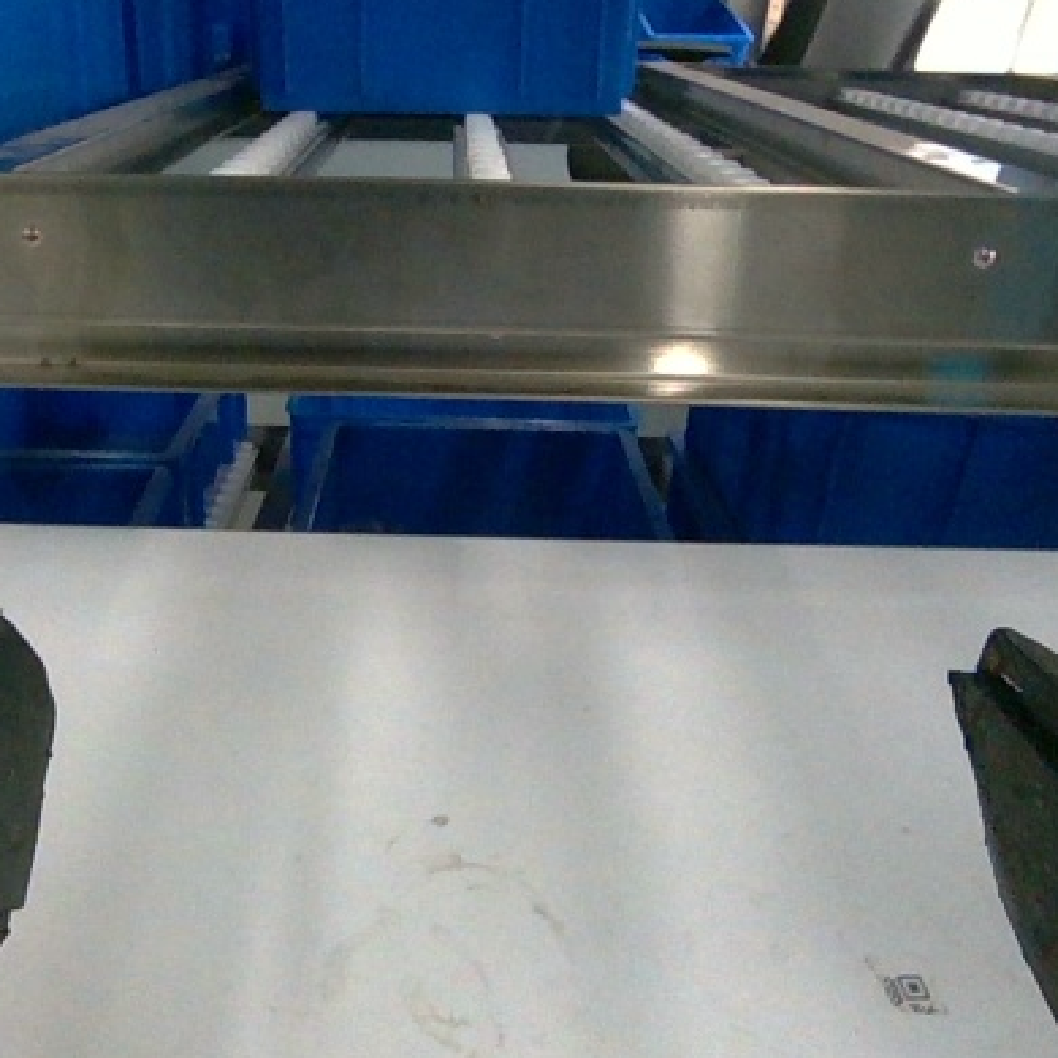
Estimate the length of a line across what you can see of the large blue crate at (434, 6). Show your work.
True size ≈ 30.9 cm
Edges: (256, 6), (636, 6)
Size in the image = 636 − 256 = 380 px
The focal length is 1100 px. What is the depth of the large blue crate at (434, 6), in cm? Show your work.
Distance = focal length × true size ÷ size in the image = 1100 × 30.9 ÷ 380 = 89.4 cm
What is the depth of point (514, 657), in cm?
48.7
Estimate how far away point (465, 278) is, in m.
0.493
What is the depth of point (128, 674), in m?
0.474
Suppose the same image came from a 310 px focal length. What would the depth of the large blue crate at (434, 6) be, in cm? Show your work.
Distance = focal length × true size ÷ size in the image = 310 × 30.9 ÷ 380 = 25.2 cm
